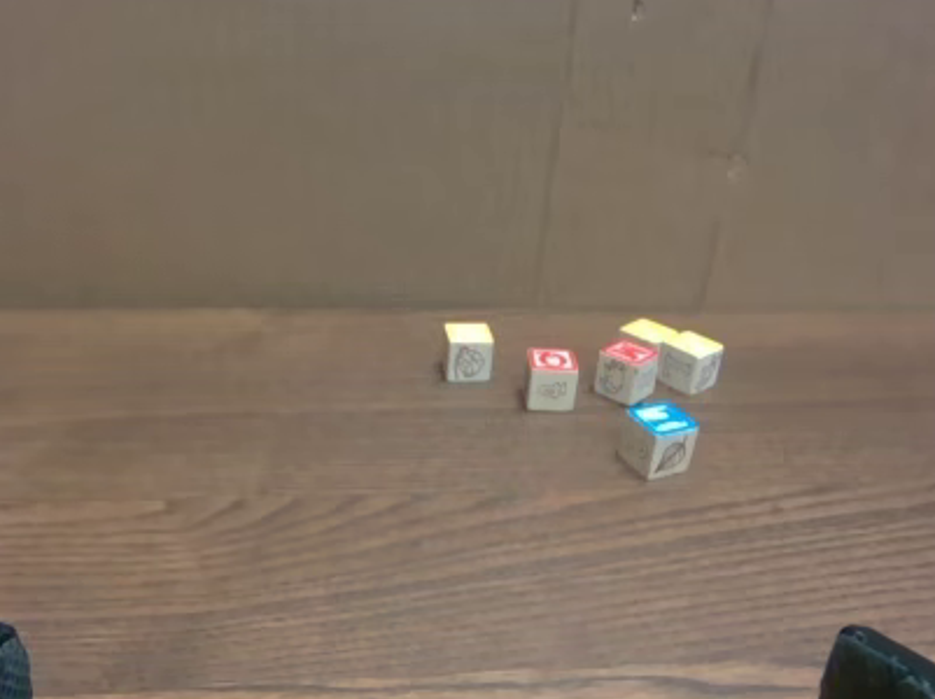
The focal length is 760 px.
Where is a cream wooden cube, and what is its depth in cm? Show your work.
Location: (553, 362)
Opposite edges: (550, 408), (553, 350)
Apparent size = √((553 - 550)² + (408 - 350)²) = 58 px
True size ≈ 3.7 cm
Depth = focal length · true size / apparent size = 760 · 3.7 / 58 = 48.5 cm
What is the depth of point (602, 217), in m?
0.607
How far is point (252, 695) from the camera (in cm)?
28.9
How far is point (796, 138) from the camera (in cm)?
58.8
